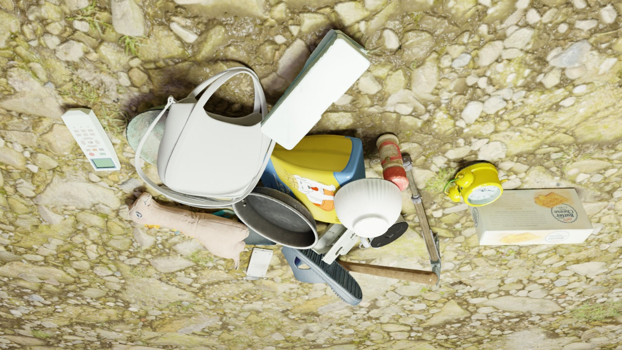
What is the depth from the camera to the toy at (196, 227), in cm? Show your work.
Edges: (137, 198), (244, 248)
Physical size across the line of sight ≈ 26.4 cm
Size in pixels = √((244 - 137)² + (248 - 198)²) = 118 px
Focal length ≈ 450 px
Depth = focal length · physical size / size in pixels = 450 · 26.4 / 118 = 100.7 cm
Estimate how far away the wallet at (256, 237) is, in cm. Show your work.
Edges: (248, 228), (276, 244)
Physical size across the line of sight ≈ 7.5 cm
Size in pixels = √((276 - 248)² + (244 - 228)²) = 32 px
Depth = focal length · physical size / size in pixels = 450 · 7.5 / 32 = 105.5 cm
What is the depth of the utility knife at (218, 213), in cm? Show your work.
Edges: (175, 232), (235, 217)
Physical size across the line of sight ≈ 14.5 cm
Size in pixels = √((235 - 175)² + (232 - 217)²) = 62 px
Depth = focal length · physical size / size in pixels = 450 · 14.5 / 62 = 105.2 cm
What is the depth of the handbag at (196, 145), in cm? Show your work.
Edges: (224, 70), (224, 207)
Physical size across the line of sight ≈ 22.0 cm
Size in pixels = 207 - 70 = 137 px
Depth = focal length · physical size / size in pixels = 450 · 22.0 / 137 = 72.3 cm
